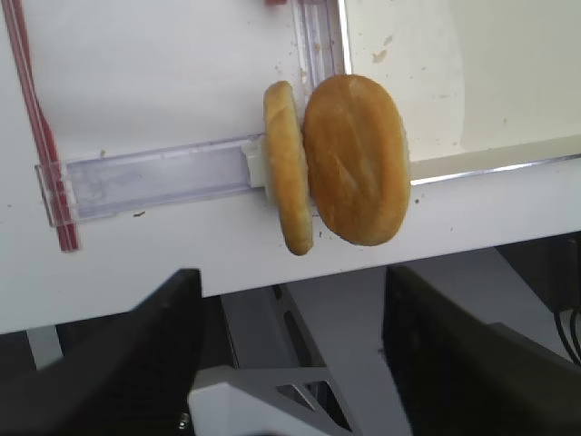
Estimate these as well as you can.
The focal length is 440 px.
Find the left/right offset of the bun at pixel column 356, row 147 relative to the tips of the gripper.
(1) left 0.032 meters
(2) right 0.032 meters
2
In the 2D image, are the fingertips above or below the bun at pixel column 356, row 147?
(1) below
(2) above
1
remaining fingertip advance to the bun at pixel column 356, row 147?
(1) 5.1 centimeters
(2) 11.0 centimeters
2
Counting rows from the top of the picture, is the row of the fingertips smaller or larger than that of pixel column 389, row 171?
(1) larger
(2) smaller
1
